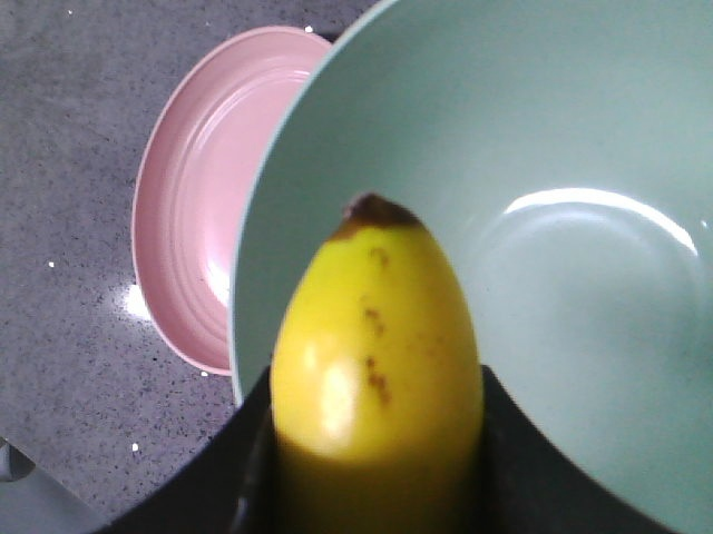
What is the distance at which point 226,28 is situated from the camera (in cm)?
38.9

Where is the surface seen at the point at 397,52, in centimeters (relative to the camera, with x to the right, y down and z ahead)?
(1.3, -7.0, 18.9)

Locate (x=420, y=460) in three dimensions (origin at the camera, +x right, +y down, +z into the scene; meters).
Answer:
(0.008, 0.029, 0.078)

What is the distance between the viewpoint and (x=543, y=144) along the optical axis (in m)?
0.22

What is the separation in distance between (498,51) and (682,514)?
0.17m

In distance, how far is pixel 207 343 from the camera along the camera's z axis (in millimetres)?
330

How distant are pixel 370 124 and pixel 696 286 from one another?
132mm

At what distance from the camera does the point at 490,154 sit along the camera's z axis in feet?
0.74

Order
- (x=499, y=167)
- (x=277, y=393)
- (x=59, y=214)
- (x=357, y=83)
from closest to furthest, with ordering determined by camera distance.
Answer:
(x=277, y=393), (x=357, y=83), (x=499, y=167), (x=59, y=214)

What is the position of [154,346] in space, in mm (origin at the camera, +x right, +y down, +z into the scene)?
(-144, 64, 383)

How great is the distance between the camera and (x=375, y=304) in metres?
0.08

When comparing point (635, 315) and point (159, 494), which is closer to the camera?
point (159, 494)

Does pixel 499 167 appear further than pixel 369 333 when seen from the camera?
Yes

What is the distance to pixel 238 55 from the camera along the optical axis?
0.34m

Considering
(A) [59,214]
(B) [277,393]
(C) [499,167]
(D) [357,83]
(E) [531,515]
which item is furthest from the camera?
(A) [59,214]

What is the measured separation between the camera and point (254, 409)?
90 mm

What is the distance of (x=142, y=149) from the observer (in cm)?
42.9

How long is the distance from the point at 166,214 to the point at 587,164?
0.28 m

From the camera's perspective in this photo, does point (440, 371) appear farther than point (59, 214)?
No

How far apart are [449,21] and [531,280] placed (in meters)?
0.11

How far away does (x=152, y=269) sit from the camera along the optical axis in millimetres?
367

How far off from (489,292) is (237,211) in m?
0.18
